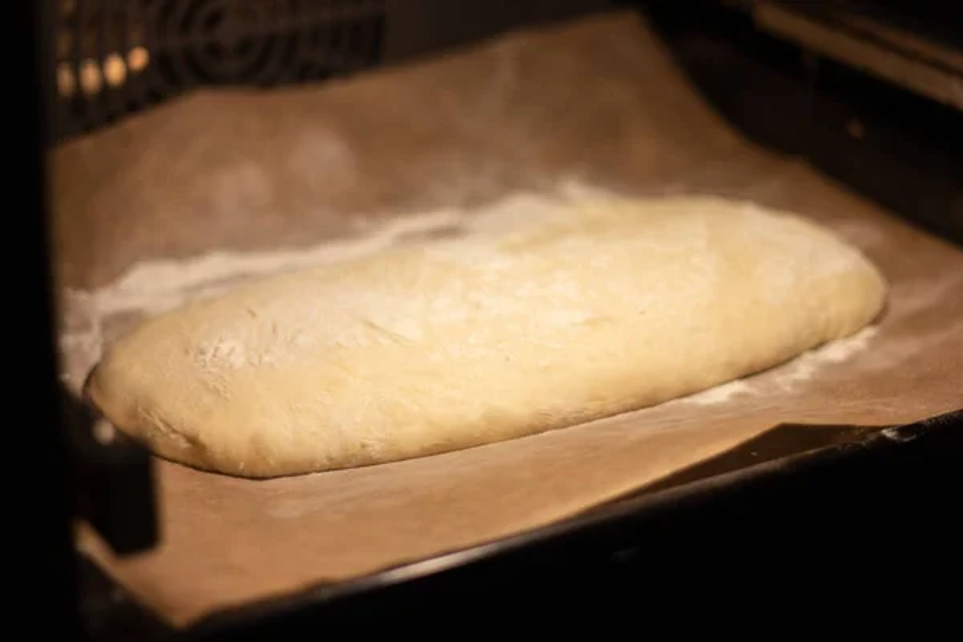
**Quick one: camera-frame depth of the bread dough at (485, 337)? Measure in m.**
0.691 meters

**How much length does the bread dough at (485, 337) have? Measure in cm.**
31.0 centimeters

